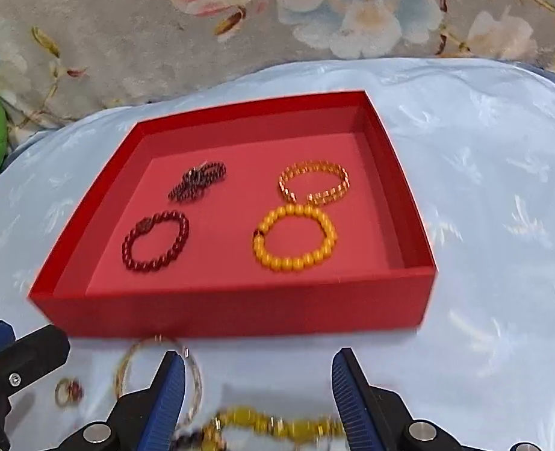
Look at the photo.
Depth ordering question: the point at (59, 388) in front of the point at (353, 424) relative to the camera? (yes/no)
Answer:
no
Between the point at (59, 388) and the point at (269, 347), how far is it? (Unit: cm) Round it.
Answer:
14
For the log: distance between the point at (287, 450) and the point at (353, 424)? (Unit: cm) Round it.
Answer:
9
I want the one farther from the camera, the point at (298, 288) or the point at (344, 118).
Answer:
point at (344, 118)
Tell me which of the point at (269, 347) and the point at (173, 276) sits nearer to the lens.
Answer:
point at (269, 347)
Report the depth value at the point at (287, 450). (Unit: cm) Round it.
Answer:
16
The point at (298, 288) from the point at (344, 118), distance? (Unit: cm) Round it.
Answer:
24
